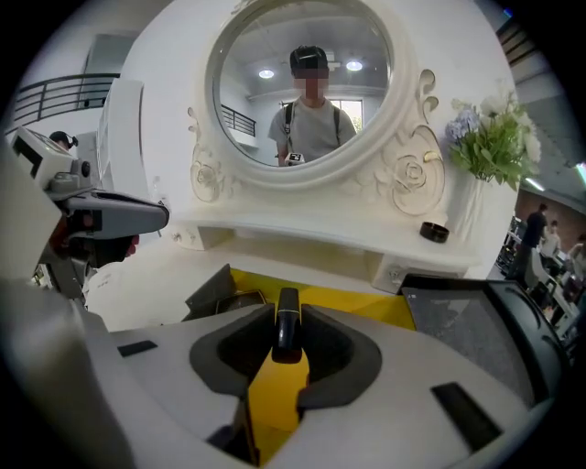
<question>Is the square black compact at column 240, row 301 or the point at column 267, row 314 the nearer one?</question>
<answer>The point at column 267, row 314 is closer to the camera.</answer>
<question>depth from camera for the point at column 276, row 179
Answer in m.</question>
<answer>The depth is 0.290 m.</answer>
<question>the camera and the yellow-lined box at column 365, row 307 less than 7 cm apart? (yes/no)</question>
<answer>no</answer>
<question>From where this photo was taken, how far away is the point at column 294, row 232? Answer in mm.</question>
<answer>208 mm from the camera.</answer>
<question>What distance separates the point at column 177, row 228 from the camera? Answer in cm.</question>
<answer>It's 31.6 cm away.</answer>
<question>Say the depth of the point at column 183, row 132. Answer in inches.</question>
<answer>I'd estimate 12.2 in.</answer>
